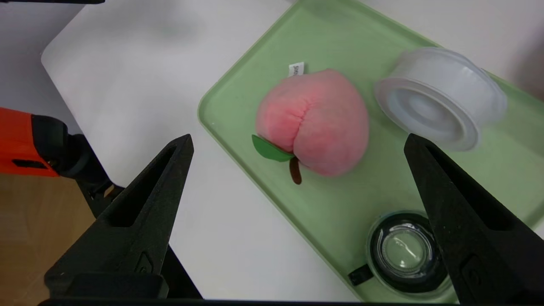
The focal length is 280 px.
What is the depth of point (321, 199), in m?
0.321
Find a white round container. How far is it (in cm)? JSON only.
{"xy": [437, 98], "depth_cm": 22.2}
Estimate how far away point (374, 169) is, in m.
0.312
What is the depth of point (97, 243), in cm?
6.8
